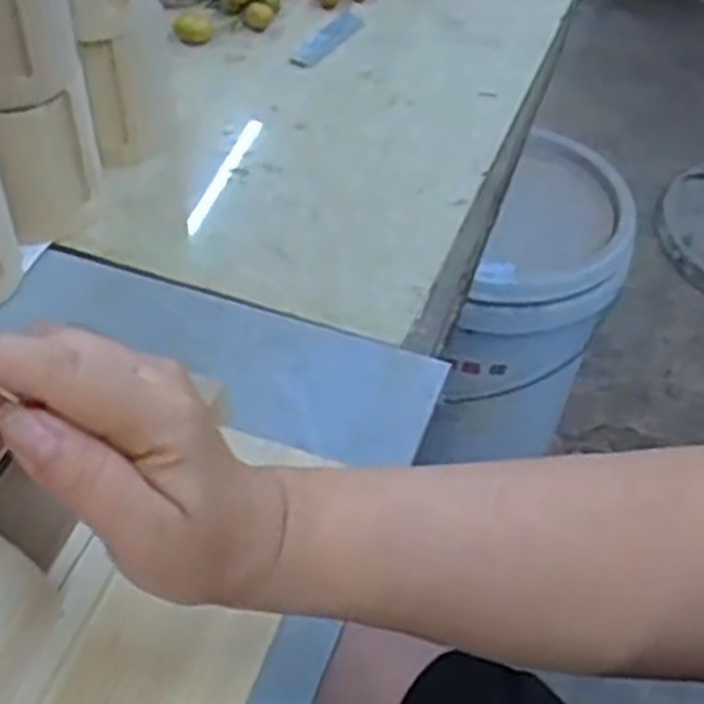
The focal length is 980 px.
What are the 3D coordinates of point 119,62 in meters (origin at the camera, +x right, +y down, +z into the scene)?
(-0.147, -0.183, 0.600)

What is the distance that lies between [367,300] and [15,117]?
0.227 m

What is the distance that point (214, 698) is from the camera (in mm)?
384

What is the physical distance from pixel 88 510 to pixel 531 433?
3.401 feet

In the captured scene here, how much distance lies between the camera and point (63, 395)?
0.889 ft

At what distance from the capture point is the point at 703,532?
341mm

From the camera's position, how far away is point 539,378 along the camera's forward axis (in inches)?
45.79

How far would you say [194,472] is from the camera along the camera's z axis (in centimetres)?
29.0

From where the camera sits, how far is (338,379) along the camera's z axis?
535 mm

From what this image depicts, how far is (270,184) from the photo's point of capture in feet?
2.077

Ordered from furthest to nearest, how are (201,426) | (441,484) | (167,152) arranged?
(167,152) → (441,484) → (201,426)

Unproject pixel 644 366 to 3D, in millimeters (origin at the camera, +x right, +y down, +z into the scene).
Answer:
(426, 19, 1493)

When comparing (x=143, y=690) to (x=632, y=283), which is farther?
(x=632, y=283)

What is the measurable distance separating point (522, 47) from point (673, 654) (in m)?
0.524

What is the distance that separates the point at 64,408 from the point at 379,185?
394 mm

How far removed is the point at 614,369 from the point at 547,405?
10.46 inches

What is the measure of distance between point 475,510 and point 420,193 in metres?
0.326

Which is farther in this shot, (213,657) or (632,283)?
(632,283)

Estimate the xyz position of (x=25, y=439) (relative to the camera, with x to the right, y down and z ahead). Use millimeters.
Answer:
(-92, 25, 270)

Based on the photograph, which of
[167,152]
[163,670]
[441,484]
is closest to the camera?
[441,484]

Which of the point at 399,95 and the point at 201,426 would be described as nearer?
the point at 201,426

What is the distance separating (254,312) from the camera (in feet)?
1.844

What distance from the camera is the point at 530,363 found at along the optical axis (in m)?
1.136
